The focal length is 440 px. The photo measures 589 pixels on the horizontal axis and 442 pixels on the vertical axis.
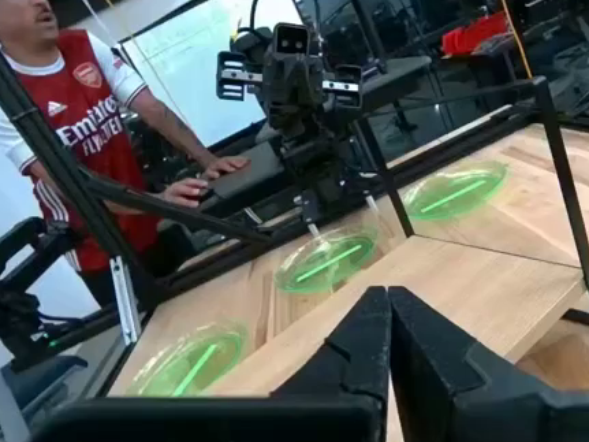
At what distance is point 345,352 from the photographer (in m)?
0.07

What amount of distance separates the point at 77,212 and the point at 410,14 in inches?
114.46

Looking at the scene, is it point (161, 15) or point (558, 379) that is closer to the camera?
point (558, 379)

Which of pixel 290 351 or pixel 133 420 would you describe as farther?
pixel 290 351

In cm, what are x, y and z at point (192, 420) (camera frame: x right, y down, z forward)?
(-0.8, 1.6, 3.6)

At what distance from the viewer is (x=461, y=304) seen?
31.5 centimetres

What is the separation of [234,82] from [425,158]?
1.251 feet

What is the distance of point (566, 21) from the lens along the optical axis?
2989 mm

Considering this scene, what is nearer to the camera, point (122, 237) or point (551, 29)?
point (122, 237)

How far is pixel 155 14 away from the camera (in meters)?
3.19

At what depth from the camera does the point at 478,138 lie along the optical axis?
0.74 m

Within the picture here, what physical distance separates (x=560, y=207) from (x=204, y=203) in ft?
2.80

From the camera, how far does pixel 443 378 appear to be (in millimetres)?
61

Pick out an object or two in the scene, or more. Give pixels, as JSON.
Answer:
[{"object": "red shirt", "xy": [81, 118]}]

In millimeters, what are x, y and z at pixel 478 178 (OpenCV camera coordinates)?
(267, -61, 616)

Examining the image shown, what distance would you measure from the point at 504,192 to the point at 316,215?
31.5cm

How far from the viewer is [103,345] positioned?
30.50 inches

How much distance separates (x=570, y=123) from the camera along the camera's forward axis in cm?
63.0
